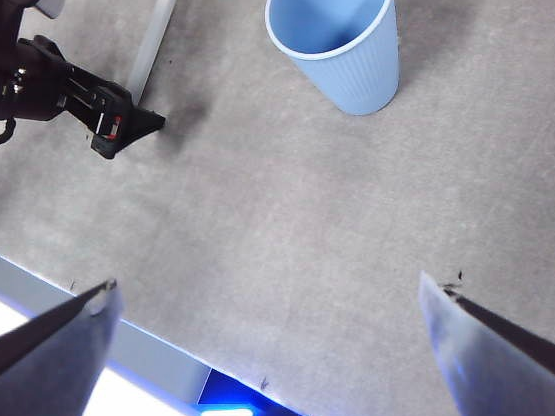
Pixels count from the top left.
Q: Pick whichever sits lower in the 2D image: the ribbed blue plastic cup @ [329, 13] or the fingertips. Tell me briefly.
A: The fingertips are lower in the 2D image.
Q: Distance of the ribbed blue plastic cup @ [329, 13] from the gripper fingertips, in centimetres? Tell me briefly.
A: The ribbed blue plastic cup @ [329, 13] is 27.0 centimetres away.
